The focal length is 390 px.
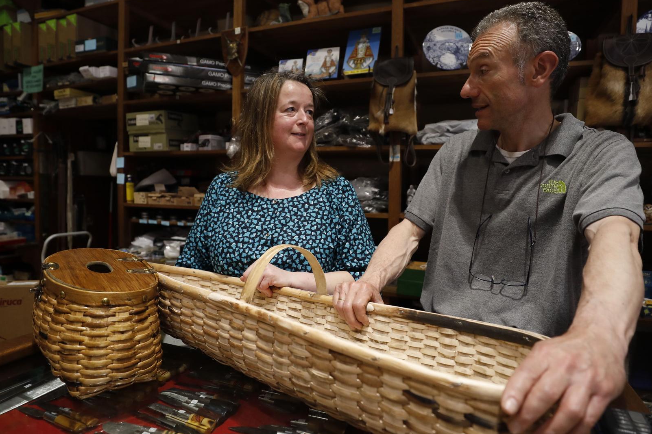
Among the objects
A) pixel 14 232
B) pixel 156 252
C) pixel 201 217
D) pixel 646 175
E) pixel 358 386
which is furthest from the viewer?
pixel 14 232

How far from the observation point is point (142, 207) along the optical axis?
3428 mm

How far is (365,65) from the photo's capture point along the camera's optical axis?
2.31 meters

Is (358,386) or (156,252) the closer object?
(358,386)

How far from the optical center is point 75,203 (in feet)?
13.1

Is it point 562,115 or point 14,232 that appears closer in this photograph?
point 562,115

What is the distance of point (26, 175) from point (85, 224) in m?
0.69

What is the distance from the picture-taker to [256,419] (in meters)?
0.69

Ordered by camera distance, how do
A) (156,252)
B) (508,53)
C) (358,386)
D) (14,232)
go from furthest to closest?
(14,232)
(156,252)
(508,53)
(358,386)

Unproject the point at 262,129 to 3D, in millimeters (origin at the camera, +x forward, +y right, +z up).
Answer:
(1594, -251, 354)

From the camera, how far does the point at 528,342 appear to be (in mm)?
610

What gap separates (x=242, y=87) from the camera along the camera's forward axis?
267 centimetres

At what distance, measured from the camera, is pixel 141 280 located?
86 cm

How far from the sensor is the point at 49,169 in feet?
12.9

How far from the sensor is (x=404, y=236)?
119 centimetres

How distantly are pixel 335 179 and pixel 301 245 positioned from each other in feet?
1.21

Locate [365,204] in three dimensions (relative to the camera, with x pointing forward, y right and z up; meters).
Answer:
(2.42, 0.26, 0.08)

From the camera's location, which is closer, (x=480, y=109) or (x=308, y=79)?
(x=480, y=109)

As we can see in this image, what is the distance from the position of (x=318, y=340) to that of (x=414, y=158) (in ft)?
5.91

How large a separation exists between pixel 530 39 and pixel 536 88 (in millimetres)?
125

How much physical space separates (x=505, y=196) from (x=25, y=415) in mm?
1195

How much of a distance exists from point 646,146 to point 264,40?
92.4 inches

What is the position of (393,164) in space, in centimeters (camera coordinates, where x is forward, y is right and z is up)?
(222, 40, 30)
